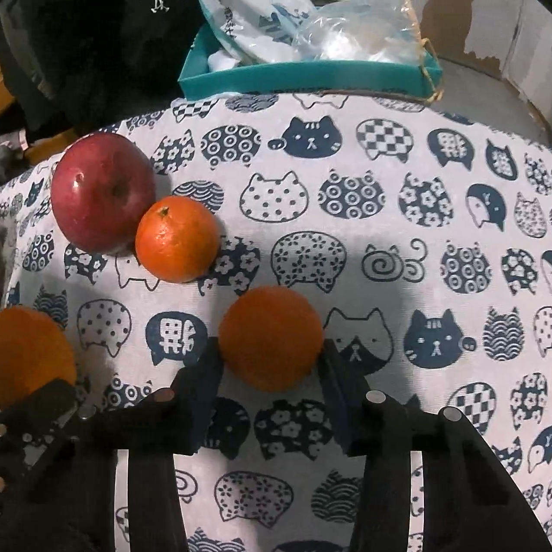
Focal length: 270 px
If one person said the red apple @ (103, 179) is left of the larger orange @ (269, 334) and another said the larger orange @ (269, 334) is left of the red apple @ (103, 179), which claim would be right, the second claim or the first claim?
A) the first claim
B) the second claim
A) the first claim
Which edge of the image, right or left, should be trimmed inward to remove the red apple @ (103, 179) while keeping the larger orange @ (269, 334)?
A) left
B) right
A) left
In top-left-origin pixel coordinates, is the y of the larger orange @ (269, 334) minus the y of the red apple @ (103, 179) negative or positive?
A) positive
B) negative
A) positive
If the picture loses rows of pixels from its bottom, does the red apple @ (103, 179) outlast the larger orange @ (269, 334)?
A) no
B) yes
B) yes
